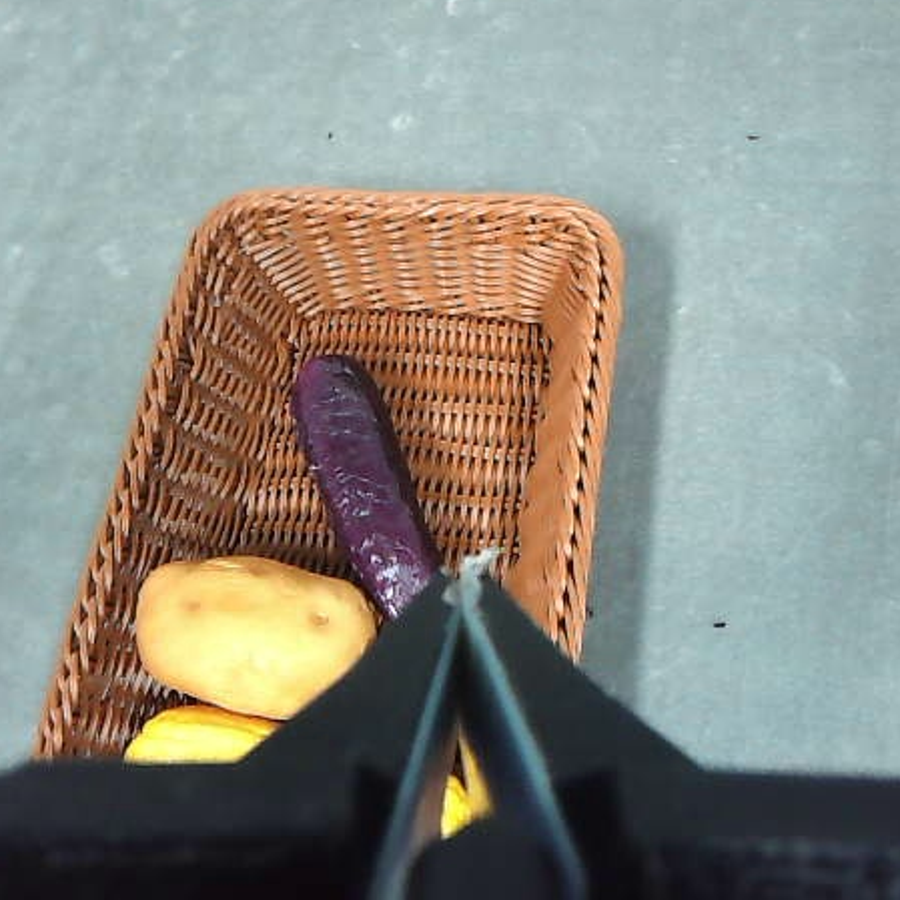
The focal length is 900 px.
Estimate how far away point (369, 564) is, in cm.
35.5
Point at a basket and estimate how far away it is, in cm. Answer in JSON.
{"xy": [568, 339], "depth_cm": 38.4}
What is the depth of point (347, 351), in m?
0.439
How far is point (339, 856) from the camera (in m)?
0.055
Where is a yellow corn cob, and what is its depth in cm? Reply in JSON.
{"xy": [207, 738], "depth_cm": 32.8}
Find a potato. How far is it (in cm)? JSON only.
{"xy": [253, 632], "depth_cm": 32.6}
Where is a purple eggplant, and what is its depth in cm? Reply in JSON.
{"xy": [361, 482], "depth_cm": 36.4}
